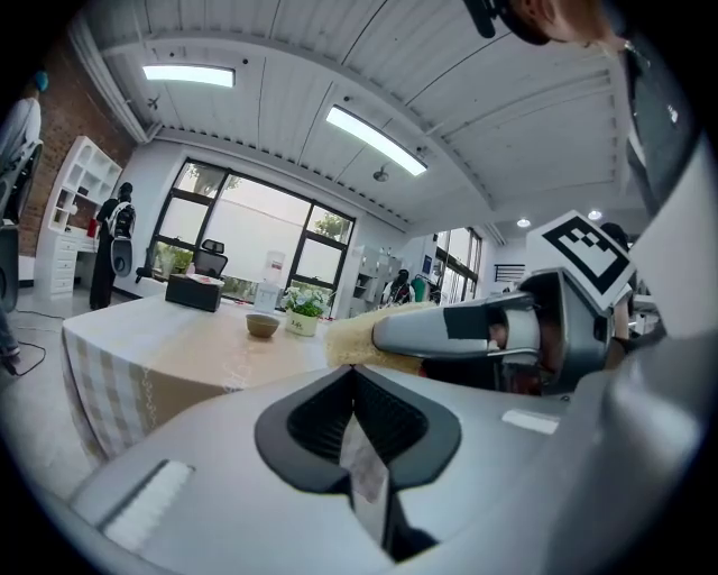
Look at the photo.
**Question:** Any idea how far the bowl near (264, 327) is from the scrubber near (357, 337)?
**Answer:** 0.45m

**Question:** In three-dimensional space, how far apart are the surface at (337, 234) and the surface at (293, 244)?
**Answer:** 0.92m

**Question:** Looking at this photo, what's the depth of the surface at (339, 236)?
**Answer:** 3.41m

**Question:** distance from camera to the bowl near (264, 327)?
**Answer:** 0.47m

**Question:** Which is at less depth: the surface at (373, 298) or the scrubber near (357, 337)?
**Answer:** the scrubber near (357, 337)

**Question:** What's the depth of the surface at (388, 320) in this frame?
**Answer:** 0.12m

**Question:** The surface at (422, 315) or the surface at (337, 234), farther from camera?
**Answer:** the surface at (337, 234)

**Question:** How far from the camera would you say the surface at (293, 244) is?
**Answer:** 2.99m

